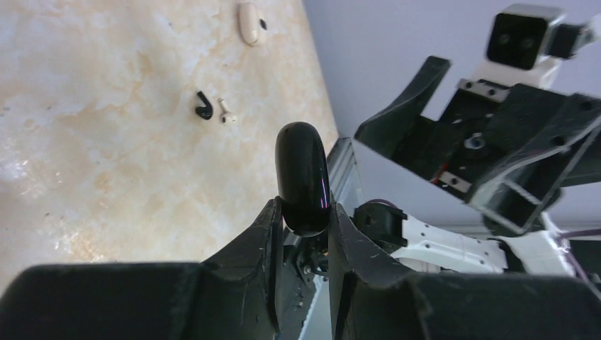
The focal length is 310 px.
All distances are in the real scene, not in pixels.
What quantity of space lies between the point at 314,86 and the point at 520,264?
0.486 metres

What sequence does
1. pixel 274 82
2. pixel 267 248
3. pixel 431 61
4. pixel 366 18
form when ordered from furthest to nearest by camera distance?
1. pixel 366 18
2. pixel 274 82
3. pixel 431 61
4. pixel 267 248

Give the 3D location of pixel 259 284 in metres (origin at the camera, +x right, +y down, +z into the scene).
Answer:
(-0.011, 0.027, 0.071)

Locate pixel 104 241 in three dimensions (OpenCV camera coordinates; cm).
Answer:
(-15.3, 5.4, 23.1)

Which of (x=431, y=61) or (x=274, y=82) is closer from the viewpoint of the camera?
(x=431, y=61)

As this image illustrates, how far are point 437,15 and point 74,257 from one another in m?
0.661

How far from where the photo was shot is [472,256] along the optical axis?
1.596ft

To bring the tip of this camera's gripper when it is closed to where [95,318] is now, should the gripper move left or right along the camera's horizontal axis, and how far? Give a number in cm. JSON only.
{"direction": "left", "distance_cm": 2.2}

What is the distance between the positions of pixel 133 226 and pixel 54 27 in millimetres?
156

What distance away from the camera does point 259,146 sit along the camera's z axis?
426 mm

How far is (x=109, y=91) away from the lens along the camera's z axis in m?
0.243

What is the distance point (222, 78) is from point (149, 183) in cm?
16.1

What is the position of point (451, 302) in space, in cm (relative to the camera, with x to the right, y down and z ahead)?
(1.6, 1.4, 3.2)

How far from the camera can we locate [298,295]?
0.483m

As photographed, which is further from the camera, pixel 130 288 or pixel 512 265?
pixel 512 265

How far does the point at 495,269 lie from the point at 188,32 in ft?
1.808

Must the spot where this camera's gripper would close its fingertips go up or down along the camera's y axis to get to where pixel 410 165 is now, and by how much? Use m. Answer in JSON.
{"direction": "up", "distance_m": 0.023}

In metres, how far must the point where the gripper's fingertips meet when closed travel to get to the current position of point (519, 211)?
0.148

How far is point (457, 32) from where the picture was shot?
585 millimetres

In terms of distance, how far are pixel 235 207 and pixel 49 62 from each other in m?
0.223

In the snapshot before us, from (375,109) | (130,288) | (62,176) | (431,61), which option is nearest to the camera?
(130,288)

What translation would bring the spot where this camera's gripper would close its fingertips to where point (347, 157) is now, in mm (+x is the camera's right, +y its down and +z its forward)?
(105, -50, 619)

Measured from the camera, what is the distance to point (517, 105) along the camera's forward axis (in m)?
0.209

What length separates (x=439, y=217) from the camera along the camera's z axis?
2.690 ft

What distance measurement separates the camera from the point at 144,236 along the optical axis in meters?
0.262

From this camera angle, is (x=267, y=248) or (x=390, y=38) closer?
(x=267, y=248)

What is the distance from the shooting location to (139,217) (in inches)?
10.18
